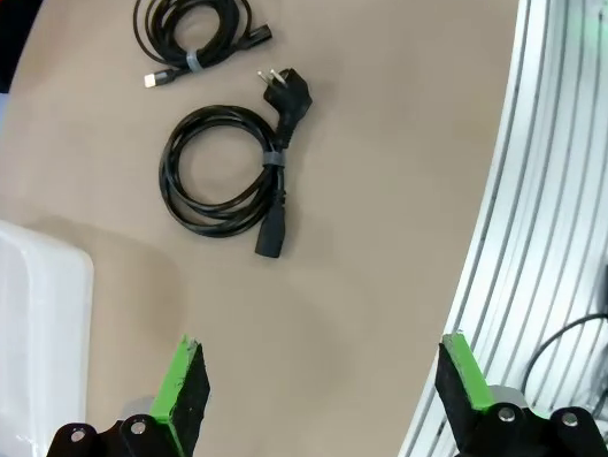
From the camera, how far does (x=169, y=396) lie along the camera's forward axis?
0.107m

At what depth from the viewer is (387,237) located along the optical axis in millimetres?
367

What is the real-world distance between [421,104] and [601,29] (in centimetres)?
38.7

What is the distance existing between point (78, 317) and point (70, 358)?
0.045m

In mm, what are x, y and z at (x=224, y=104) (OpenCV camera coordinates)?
(-78, -122, 393)

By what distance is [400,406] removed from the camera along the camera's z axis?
1.198 feet

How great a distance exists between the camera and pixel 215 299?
1.299 feet

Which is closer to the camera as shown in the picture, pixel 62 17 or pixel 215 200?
pixel 215 200

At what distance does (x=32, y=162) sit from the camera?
1.444 feet

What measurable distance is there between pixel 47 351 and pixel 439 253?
1.225 feet

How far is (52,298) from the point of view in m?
0.330

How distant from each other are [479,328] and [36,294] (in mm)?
497

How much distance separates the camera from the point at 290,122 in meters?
0.359

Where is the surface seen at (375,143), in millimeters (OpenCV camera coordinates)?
(64, -77, 368)

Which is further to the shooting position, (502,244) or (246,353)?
(502,244)

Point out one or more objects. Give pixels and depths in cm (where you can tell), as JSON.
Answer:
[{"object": "power cord", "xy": [230, 168]}, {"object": "smaller coil", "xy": [192, 22], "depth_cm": 40.1}]

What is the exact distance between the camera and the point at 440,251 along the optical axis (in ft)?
1.176
